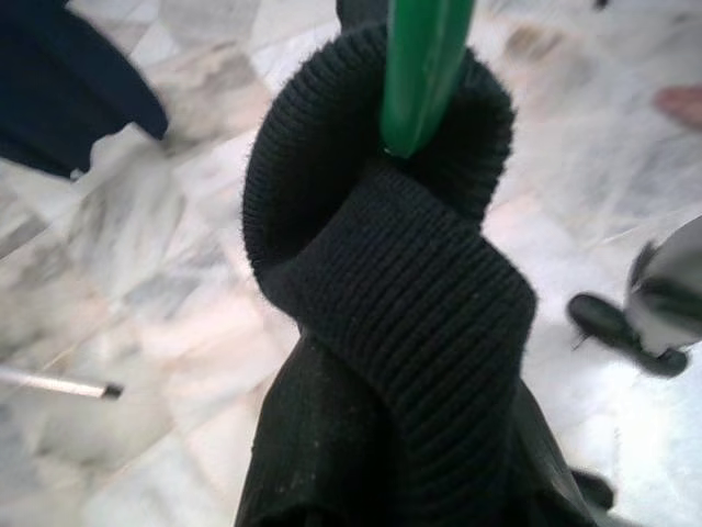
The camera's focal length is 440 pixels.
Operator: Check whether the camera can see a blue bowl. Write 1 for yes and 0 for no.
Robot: 0
Operator: how far the point at (x=554, y=137) from the point at (x=64, y=356)
Report lengths in cm. Round it. Number only.
Robot: 108
Operator: If I'm looking through this camera, how far away is the point at (x=578, y=55) in cm? Round it. Number only.
Robot: 87
